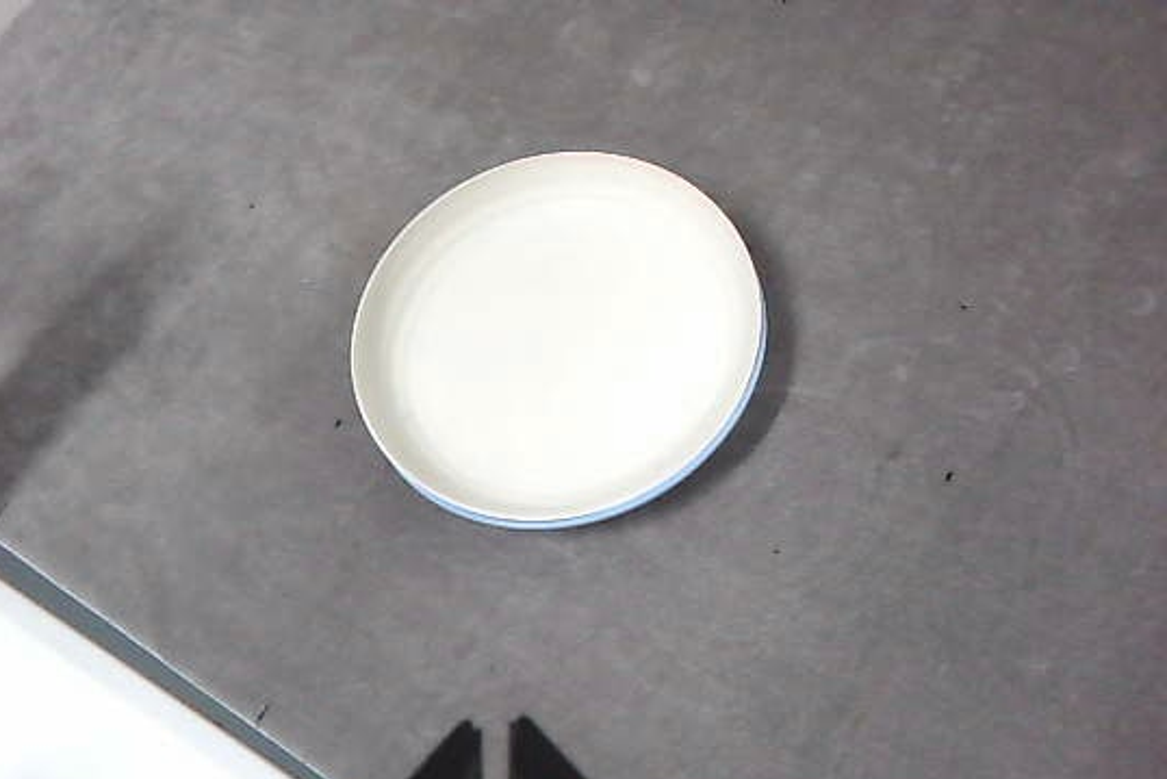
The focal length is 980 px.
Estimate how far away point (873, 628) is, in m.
0.405
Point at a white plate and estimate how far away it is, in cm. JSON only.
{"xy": [556, 330], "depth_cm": 49.9}
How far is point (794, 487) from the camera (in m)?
0.439
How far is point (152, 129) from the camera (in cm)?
66.1
